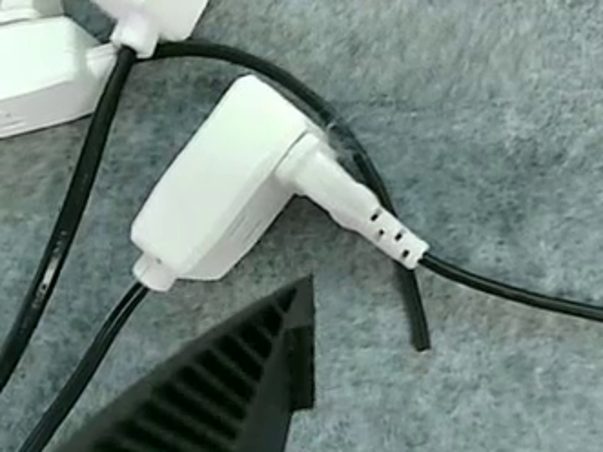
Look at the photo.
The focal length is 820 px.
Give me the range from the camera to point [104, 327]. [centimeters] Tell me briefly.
The camera is separated from point [104, 327] by 21.4 cm.
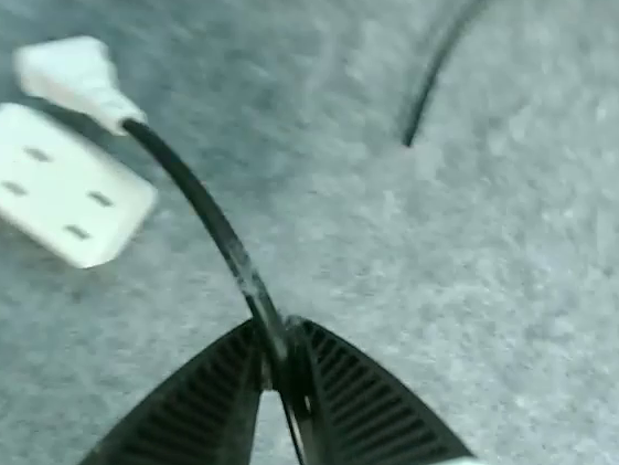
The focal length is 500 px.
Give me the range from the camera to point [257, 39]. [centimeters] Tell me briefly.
The camera is separated from point [257, 39] by 16.2 cm.
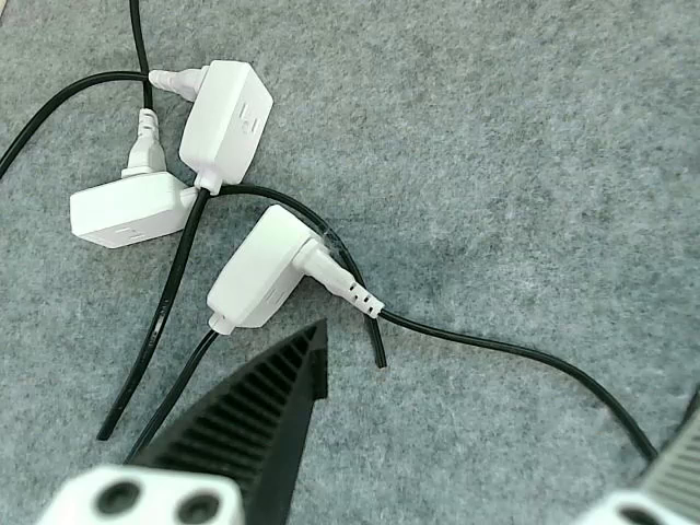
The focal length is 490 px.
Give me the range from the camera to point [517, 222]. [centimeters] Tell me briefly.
The camera is separated from point [517, 222] by 19.4 cm.
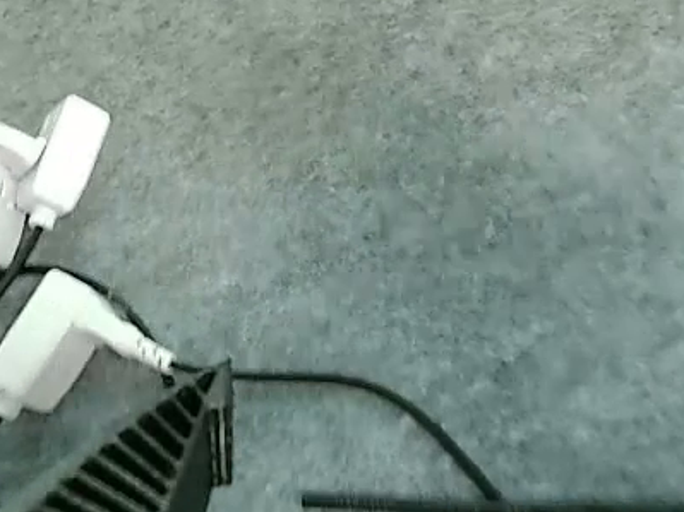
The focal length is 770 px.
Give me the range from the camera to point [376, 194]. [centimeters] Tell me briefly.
The camera is separated from point [376, 194] by 30.0 cm.
